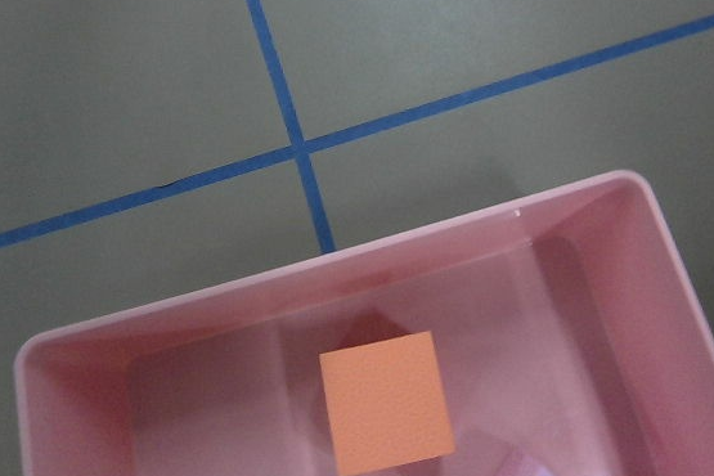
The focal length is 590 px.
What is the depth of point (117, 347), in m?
0.34
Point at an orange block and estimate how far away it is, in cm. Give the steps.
Pixel: (389, 421)
Edge pixels: (329, 416), (443, 392)
Apparent span = sqrt((443 - 329)**2 + (416 - 392)**2) = 116 px
Actual span ~ 6.2 cm
Depth = focal length * actual span / apparent span = 590 * 6.2 / 116 = 31.5 cm
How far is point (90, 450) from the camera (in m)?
0.33
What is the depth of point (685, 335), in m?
0.30
